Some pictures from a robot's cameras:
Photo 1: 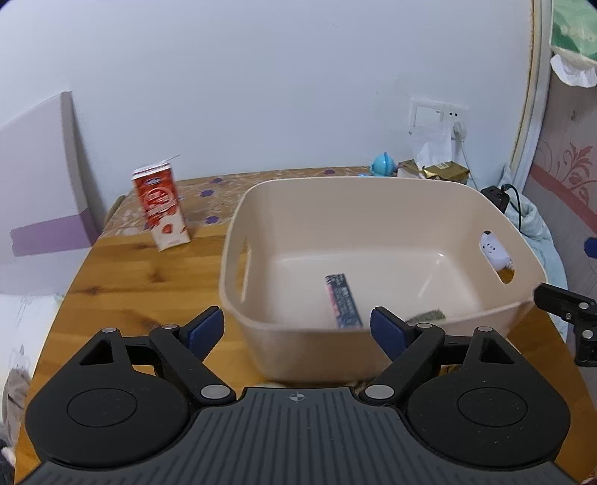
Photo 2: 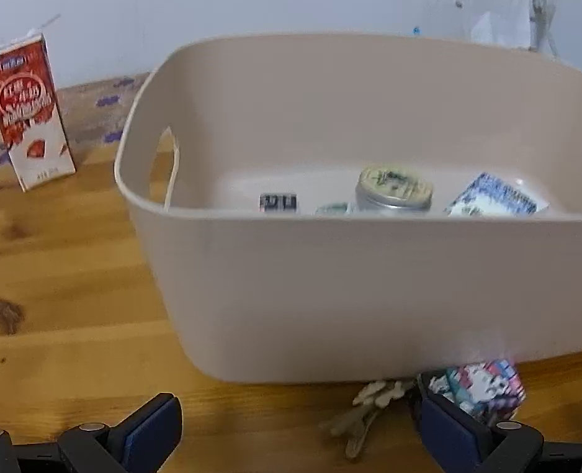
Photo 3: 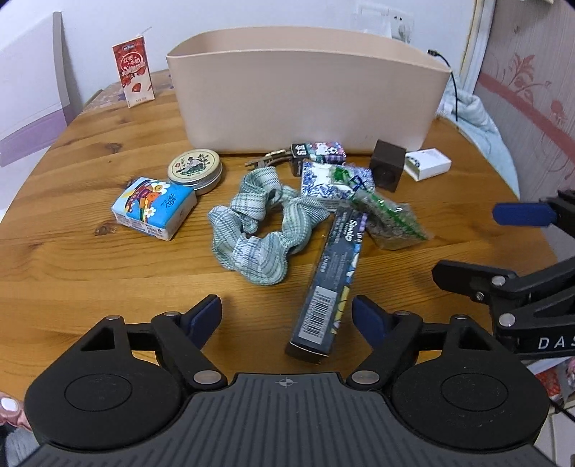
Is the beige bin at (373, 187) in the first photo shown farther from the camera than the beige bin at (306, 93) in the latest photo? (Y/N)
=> Y
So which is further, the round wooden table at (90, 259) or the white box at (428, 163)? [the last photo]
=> white box
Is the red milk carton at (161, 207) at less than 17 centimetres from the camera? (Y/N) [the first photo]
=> N
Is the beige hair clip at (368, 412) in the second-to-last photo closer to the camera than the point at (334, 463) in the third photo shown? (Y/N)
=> N
